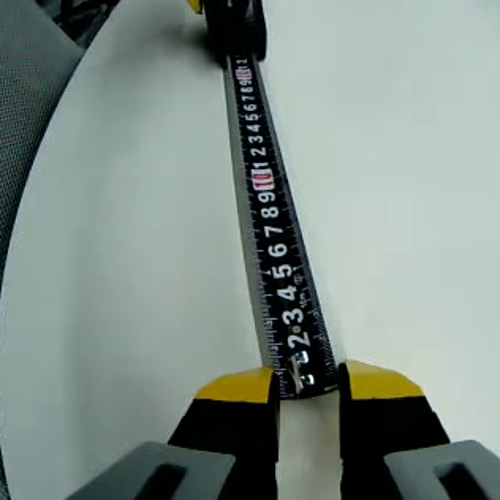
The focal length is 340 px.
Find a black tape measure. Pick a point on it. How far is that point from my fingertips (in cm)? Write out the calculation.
Where the fingertips would meet: pixel (308, 362), depth ≈ 12.5 cm
Black tape measure: pixel (284, 296), depth ≈ 13.5 cm
Ahead = object depth - fingertip depth = 13.5 - 12.5 = 1.0 cm
Right of the fingertips ≈ -1.0 cm
Down from the fingertips ≈ -2.6 cm
Straight-line distance = √(ahead² + right² + down²) = √(1.0² + (-1.0)² + (-2.6)²) = 3.0 cm
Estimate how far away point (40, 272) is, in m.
0.153
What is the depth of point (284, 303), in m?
0.133
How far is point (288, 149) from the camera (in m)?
0.192
